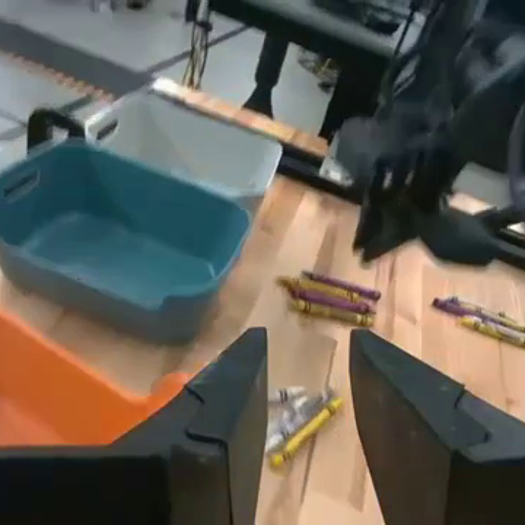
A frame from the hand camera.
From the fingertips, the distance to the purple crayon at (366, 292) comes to 0.422 m.
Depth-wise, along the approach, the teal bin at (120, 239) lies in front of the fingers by 0.359 m.
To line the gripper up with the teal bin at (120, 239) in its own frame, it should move 0.160 m left and 0.081 m down.
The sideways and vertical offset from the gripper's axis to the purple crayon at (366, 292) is 0.097 m right and 0.148 m down.
